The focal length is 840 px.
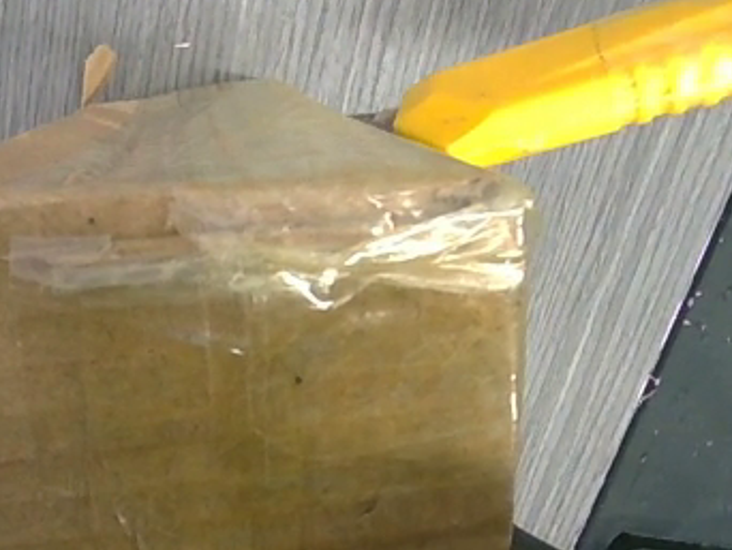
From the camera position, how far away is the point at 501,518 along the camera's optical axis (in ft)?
0.250

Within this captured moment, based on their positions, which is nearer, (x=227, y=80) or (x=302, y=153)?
(x=302, y=153)

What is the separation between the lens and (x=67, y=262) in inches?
2.49

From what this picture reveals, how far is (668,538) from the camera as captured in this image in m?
0.319

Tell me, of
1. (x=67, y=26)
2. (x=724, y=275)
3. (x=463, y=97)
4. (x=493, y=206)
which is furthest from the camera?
(x=724, y=275)

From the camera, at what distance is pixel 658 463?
307mm

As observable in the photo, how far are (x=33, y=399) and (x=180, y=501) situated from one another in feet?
0.050

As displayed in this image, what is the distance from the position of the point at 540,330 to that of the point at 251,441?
0.729 ft

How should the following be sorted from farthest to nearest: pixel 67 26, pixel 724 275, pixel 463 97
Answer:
1. pixel 724 275
2. pixel 67 26
3. pixel 463 97

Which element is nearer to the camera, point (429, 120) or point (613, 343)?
point (429, 120)

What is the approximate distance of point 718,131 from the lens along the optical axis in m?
0.271

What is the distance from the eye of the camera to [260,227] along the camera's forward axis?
6.5 centimetres

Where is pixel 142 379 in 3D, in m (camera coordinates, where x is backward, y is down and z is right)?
(-0.066, 0.008, -0.018)

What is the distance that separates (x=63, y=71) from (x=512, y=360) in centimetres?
19.1

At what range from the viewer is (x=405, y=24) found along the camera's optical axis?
0.791 feet

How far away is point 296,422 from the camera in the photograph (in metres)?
0.070

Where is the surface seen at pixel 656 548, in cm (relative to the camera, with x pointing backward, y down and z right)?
(-31.2, 10.2, 10.8)

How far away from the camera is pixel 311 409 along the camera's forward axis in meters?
0.070

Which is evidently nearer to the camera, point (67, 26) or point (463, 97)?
point (463, 97)

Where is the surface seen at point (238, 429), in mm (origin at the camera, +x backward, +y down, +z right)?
(-69, 13, -11)

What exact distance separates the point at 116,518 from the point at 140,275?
22mm
